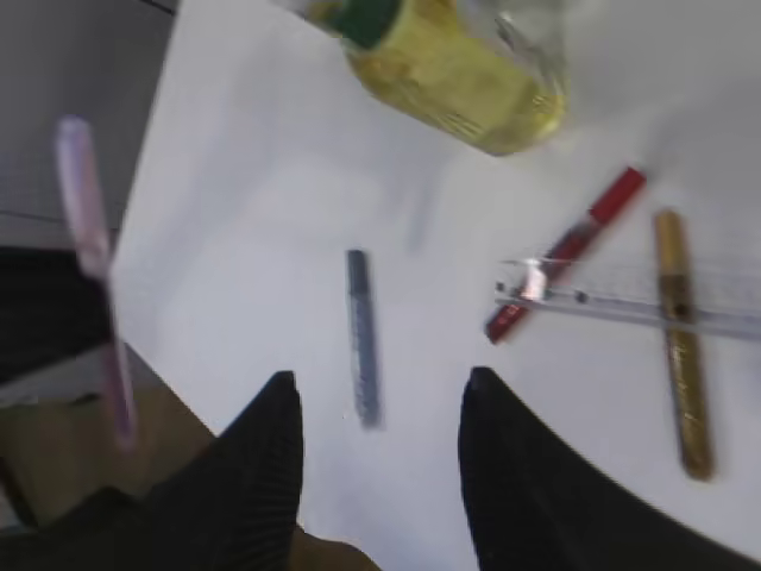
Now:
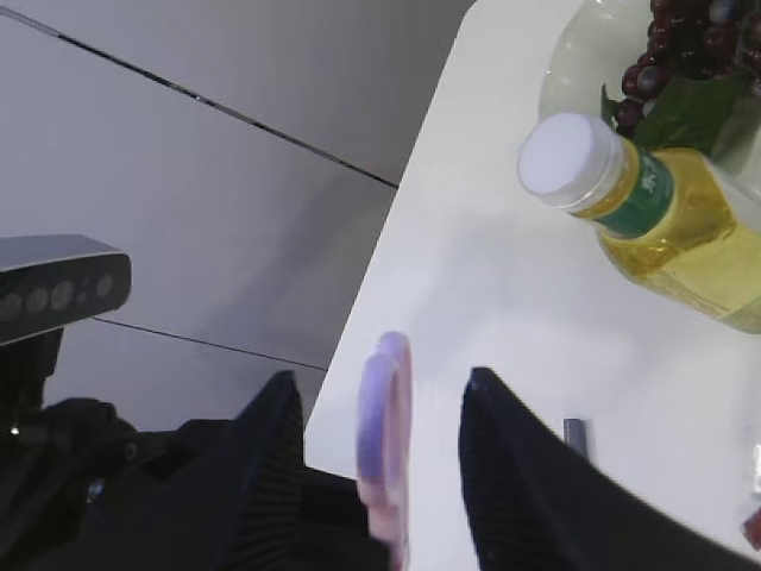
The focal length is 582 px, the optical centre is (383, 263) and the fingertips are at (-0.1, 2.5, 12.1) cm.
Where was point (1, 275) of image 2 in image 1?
out of view
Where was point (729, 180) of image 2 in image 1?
out of view
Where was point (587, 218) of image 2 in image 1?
[320, 23]
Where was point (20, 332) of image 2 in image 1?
out of view
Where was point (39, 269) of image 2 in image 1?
out of view
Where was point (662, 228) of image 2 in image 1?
[398, 37]
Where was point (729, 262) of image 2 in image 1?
[466, 76]
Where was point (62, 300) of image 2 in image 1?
out of view
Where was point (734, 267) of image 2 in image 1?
[470, 81]
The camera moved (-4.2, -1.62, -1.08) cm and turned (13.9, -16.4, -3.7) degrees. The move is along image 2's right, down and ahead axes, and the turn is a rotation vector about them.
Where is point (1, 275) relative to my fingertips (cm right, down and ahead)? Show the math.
Match in image 1: out of view, so can't triangulate
Estimated depth: about 16.2 cm
Right of the camera = (x - centre x) * depth / focal length = (1 - 383) * 16.2 / 582 = -10.6 cm
Down from the camera = (y - centre y) * depth / focal length = (275 - 263) * 16.2 / 582 = 0.3 cm
From the fingertips = (right, down, depth) - fingertips = (-10.6, 0.3, 16.2) - (-0.1, 2.5, 12.1) = (-10.5, -2.2, 4.1) cm
Between the fingers? no
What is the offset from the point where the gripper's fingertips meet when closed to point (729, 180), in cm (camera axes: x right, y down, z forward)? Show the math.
Match in image 1: out of view, so can't triangulate
Estimated depth: about 28.3 cm
Right of the camera: about 16.6 cm
Down from the camera: about -4.0 cm
From the fingertips = (right, down, depth) - fingertips = (16.6, -4.0, 28.3) - (-0.1, 2.5, 12.1) = (16.7, -6.5, 16.2) cm
Between the fingers? no
